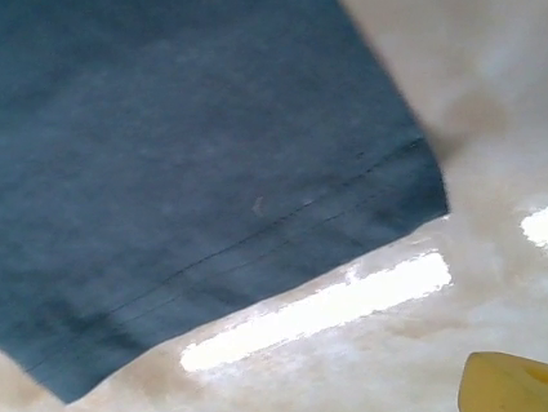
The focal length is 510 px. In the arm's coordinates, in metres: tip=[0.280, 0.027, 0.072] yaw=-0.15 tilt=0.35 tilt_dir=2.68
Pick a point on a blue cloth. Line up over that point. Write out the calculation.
Blue cloth: pixel (101, 113)
Going straight down, the gripper lands at: (286, 239)
Gap right in the picture ≈ -0.058 m
Gap up in the picture ≈ 0.034 m
Picture right, in the arm's axes = (cos(yaw), sin(yaw)) = (cos(-0.15), sin(-0.15)) = (0.989, -0.149)
Picture up, in the arm's axes = (-sin(yaw), cos(yaw)) = (0.149, 0.989)
Move = gap right * picture right + gap up * picture up = -0.058 * (0.989, -0.149) + 0.034 * (0.149, 0.989) = (-0.052, 0.042) m
New position = tip + move = (0.280, 0.027) + (-0.052, 0.042) = (0.228, 0.069) m
Distance to move = sqrt((-0.052)^2 + 0.042^2) = 0.067 m
Lined up already (within 0.02 m)? 0.067 >= 0.02, so no
